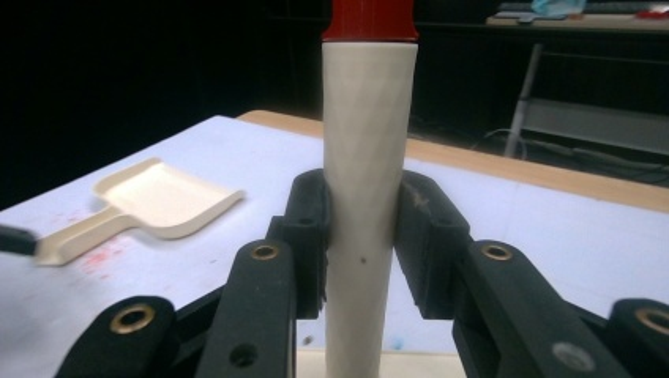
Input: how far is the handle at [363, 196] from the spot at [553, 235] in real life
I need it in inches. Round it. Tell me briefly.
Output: About 12 inches.
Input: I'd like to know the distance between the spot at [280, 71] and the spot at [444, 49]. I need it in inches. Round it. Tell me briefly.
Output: Roughly 35 inches.
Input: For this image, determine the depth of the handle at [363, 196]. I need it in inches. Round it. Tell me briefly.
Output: 4 inches or so.
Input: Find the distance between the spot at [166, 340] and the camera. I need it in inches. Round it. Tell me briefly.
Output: 2 inches.
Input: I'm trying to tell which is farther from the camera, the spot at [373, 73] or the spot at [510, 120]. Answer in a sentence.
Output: It would be the spot at [510, 120].
